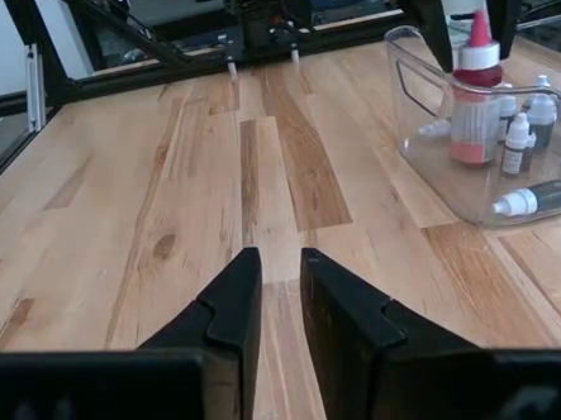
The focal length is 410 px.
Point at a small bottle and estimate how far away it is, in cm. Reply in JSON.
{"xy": [518, 135], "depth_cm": 27.8}
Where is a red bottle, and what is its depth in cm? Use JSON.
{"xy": [475, 109], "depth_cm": 27.0}
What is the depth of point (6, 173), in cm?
53.6
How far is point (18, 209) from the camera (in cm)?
44.7
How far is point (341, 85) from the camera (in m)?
0.56
